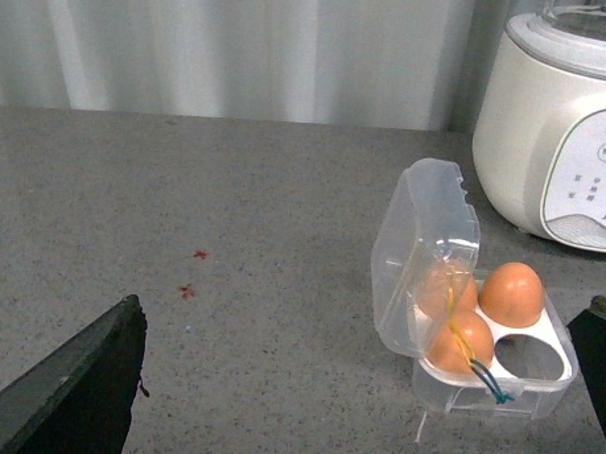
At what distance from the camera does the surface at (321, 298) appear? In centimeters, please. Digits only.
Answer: 41.6
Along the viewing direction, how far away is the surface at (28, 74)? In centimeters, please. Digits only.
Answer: 68.0
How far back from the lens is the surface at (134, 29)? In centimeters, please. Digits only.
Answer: 63.9
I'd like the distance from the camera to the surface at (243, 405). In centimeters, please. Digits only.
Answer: 33.2
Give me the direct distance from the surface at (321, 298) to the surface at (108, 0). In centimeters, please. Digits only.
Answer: 45.8
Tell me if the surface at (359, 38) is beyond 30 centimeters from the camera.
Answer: yes
